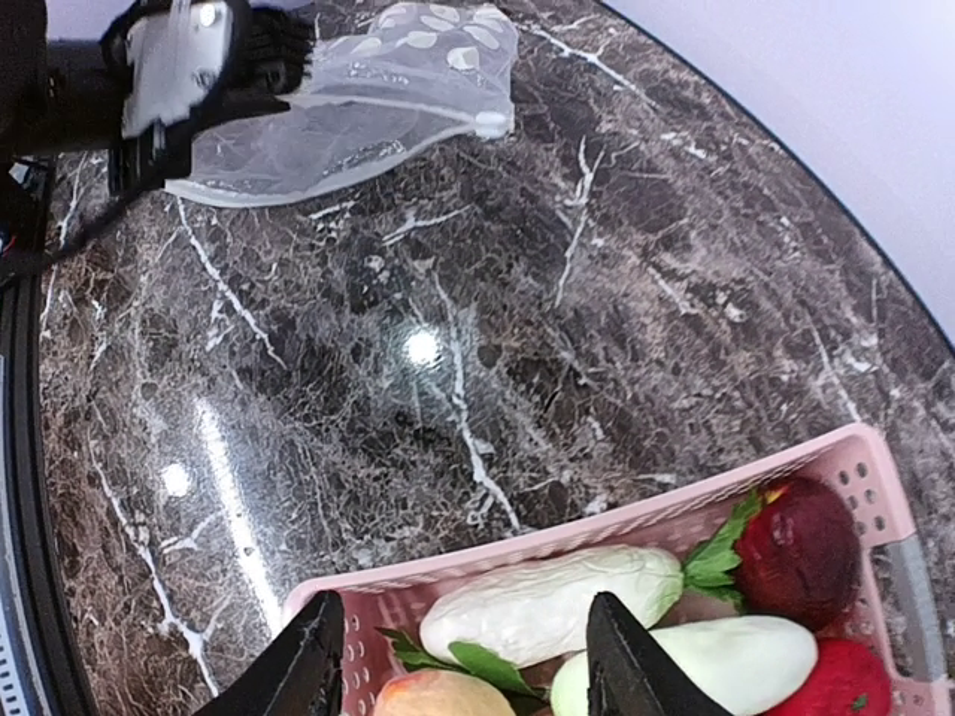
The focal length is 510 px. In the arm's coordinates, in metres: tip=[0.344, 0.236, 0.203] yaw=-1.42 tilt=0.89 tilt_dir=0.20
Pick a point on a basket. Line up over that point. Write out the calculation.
Basket: pixel (376, 604)
Where the gripper would land: (488, 600)
Offset right in the picture ≈ -0.064 m
Offset up in the picture ≈ -0.006 m
Picture right, in the arm's axes = (cos(yaw), sin(yaw)) = (cos(-1.42), sin(-1.42)) = (0.150, -0.989)
Picture up, in the arm's axes = (-sin(yaw), cos(yaw)) = (0.989, 0.150)
Move = offset right × picture right + offset up × picture up = -0.064 × (0.150, -0.989) + (-0.006) × (0.989, 0.150) = (-0.016, 0.062) m
Goal = tip + move = (0.344, 0.236) + (-0.016, 0.062) = (0.328, 0.298) m
Length of the move = √((-0.016)² + 0.062²) = 0.064 m
Lined up already (within 0.02 m)? 0.064 ≥ 0.02, so no
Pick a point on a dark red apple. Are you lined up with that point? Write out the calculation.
Dark red apple: pixel (800, 552)
Where the gripper would land: (488, 600)
Offset right in the picture ≈ 0.149 m
Offset up in the picture ≈ 0.006 m
Picture right, in the arm's axes = (cos(yaw), sin(yaw)) = (cos(-1.42), sin(-1.42)) = (0.150, -0.989)
Picture up, in the arm's axes = (-sin(yaw), cos(yaw)) = (0.989, 0.150)
Move = offset right × picture right + offset up × picture up = 0.149 × (0.150, -0.989) + 0.006 × (0.989, 0.150) = (0.028, -0.146) m
Goal = tip + move = (0.344, 0.236) + (0.028, -0.146) = (0.372, 0.090) m
Length of the move = √(0.028² + (-0.146)²) = 0.149 m
Lined up (within 0.02 m)? 0.149 ≥ 0.02, so no
